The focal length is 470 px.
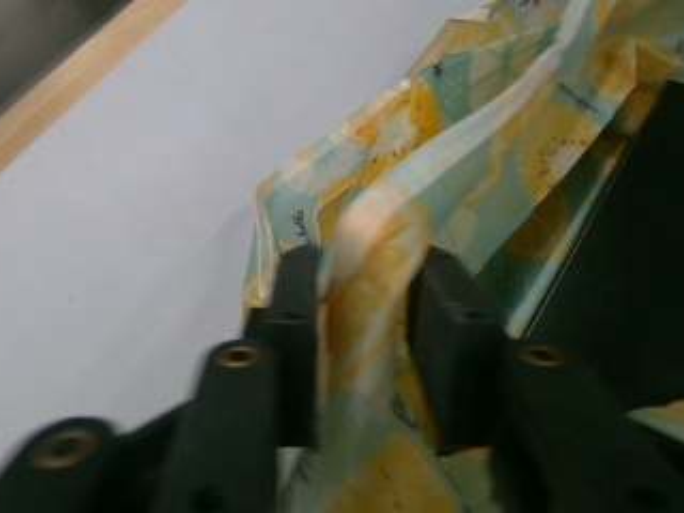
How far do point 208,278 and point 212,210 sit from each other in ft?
0.137

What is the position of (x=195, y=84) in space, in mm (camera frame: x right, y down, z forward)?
(-97, -114, 301)

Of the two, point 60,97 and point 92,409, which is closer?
point 92,409

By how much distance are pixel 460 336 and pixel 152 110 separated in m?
0.281

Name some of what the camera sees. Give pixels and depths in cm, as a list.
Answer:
- box [676,234]: 15.8 cm
- bag [503,118]: 14.2 cm

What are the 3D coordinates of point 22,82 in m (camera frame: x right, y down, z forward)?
(-0.917, -0.500, 1.272)

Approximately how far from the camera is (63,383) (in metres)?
0.213

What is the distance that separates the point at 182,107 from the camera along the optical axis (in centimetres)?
29.2

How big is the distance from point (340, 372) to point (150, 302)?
0.167 m

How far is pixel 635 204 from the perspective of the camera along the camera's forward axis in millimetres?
165

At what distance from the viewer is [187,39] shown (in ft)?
1.064

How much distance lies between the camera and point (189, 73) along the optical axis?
30.6cm

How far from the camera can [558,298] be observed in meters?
0.152

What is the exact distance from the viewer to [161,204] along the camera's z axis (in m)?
0.257

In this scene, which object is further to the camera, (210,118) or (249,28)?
(249,28)

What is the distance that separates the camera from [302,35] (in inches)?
12.23

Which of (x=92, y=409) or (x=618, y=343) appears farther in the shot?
(x=92, y=409)

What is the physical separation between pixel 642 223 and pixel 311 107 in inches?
7.29
